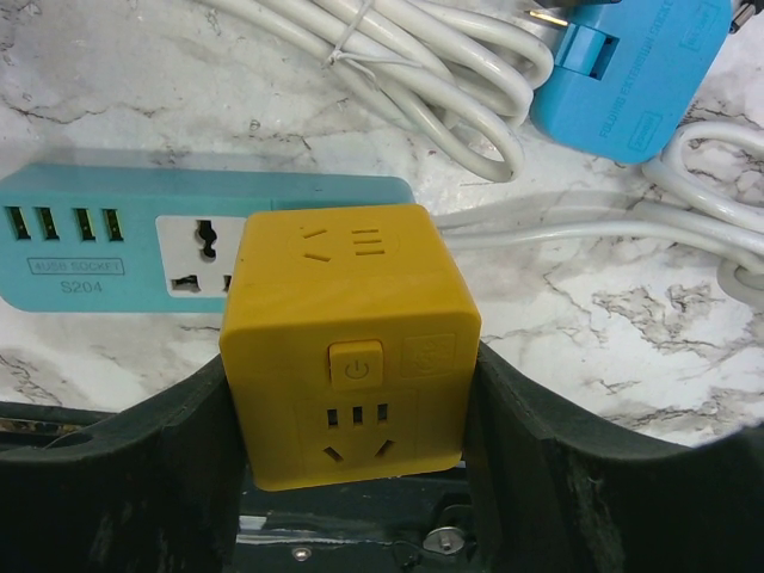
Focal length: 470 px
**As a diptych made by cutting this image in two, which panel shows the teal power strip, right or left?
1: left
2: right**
1

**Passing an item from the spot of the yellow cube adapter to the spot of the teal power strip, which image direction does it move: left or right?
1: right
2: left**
2

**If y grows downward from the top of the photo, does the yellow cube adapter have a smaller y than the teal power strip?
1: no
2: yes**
1

